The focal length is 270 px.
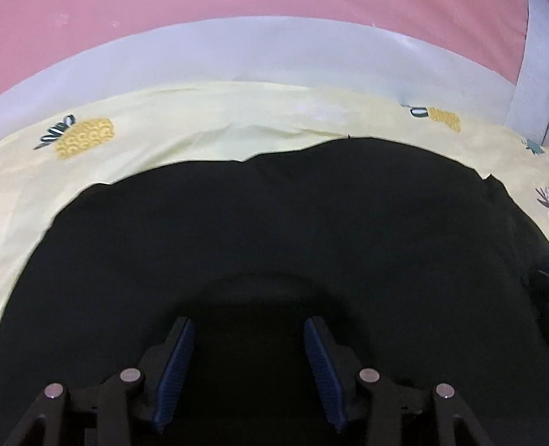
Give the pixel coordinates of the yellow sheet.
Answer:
[8,215]

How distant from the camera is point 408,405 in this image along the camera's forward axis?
60mm

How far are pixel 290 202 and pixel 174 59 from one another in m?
0.418

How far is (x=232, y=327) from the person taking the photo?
11.6 centimetres

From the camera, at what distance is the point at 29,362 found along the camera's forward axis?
0.090 meters

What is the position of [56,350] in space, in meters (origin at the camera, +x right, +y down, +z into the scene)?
(-0.117, 0.066, 0.098)

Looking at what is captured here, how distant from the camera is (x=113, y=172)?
0.285 meters

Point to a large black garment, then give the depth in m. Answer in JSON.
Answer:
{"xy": [294, 215], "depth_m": 0.159}

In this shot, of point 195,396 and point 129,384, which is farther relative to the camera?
point 195,396

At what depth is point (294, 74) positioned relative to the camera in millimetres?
468

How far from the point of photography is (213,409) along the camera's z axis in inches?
3.43

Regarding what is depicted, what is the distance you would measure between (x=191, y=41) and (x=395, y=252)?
471mm

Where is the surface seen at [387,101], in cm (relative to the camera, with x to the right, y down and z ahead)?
(24.2, -25.8, 49.7)

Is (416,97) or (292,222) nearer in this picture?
(292,222)

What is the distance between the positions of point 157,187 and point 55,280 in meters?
0.097

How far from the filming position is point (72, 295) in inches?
4.77

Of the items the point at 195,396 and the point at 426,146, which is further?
the point at 426,146

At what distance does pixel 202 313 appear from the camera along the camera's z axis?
0.120 metres

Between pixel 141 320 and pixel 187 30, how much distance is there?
0.476m
